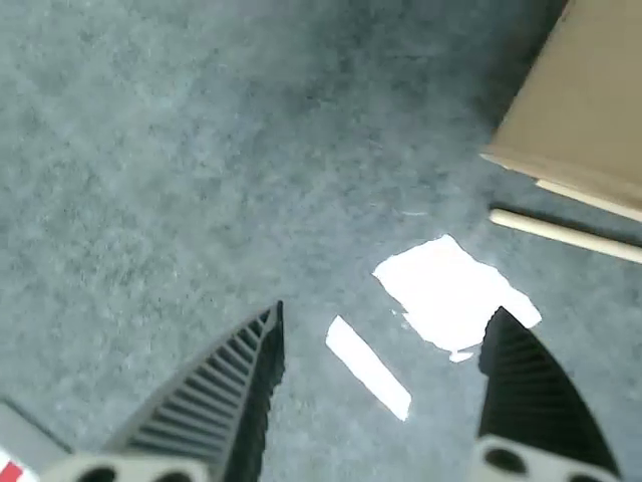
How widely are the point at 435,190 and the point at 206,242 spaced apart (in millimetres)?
104

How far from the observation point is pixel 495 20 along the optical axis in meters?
0.16

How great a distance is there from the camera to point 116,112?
0.641 feet

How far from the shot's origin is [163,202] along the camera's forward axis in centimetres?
20.5

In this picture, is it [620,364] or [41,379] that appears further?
[41,379]

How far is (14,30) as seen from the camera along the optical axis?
19.2cm

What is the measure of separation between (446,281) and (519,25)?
3.94 inches

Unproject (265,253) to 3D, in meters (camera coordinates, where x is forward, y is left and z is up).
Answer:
(0.204, 0.024, -0.005)

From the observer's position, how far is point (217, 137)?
191mm

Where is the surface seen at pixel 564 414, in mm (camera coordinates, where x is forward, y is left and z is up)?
(84, -45, -32)

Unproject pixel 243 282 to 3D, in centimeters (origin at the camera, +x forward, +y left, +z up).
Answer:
(21.1, 3.5, -1.9)

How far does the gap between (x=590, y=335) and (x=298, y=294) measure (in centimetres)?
12.5

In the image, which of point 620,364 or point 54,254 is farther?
point 54,254

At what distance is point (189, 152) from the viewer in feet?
0.64

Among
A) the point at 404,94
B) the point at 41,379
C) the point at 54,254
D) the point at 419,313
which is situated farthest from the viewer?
the point at 41,379

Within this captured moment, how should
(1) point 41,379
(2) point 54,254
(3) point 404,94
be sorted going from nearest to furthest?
1. (3) point 404,94
2. (2) point 54,254
3. (1) point 41,379

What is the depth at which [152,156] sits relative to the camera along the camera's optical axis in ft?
0.65

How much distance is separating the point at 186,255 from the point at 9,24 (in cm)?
12.3

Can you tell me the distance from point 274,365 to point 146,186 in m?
0.12

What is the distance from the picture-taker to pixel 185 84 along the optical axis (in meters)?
0.19

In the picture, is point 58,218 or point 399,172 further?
point 58,218

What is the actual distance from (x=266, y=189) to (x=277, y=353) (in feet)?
0.30

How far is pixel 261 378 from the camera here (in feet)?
0.35
